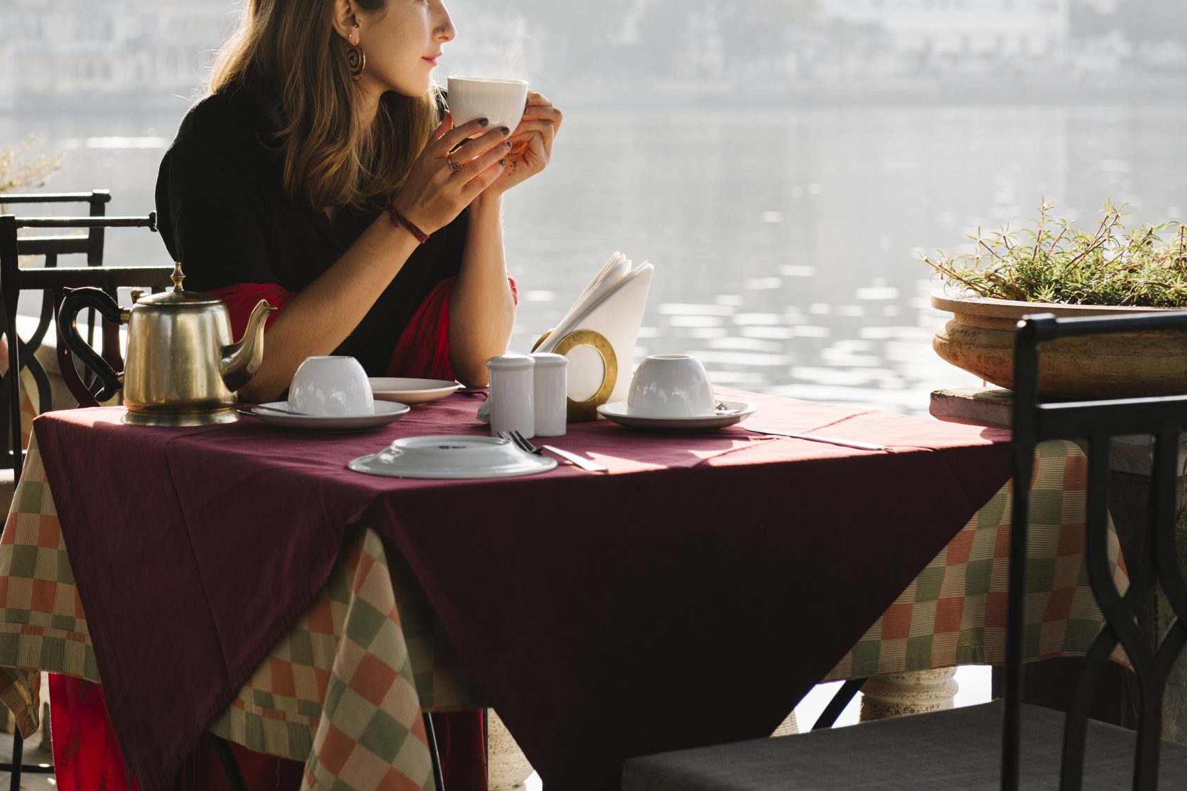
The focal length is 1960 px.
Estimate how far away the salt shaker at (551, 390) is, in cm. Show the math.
Edge pixels: (549, 352), (552, 436)
Actual span ≈ 6.7 cm
Span in pixels = √((552 - 549)² + (436 - 352)²) = 84 px
Depth = focal length × actual span / span in pixels = 1960 × 6.7 / 84 = 156.3 cm
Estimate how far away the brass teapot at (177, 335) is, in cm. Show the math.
Edge pixels: (57, 320), (268, 320)
Actual span ≈ 17.4 cm
Span in pixels = 268 - 57 = 211 px
Depth = focal length × actual span / span in pixels = 1960 × 17.4 / 211 = 161.6 cm
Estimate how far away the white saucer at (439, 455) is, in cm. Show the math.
Edge pixels: (349, 462), (557, 462)
Actual span ≈ 14.5 cm
Span in pixels = 557 - 349 = 208 px
Depth = focal length × actual span / span in pixels = 1960 × 14.5 / 208 = 136.6 cm
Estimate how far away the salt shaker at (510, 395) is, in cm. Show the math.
Edge pixels: (510, 353), (510, 432)
Actual span ≈ 6.2 cm
Span in pixels = 432 - 353 = 79 px
Depth = focal length × actual span / span in pixels = 1960 × 6.2 / 79 = 153.8 cm
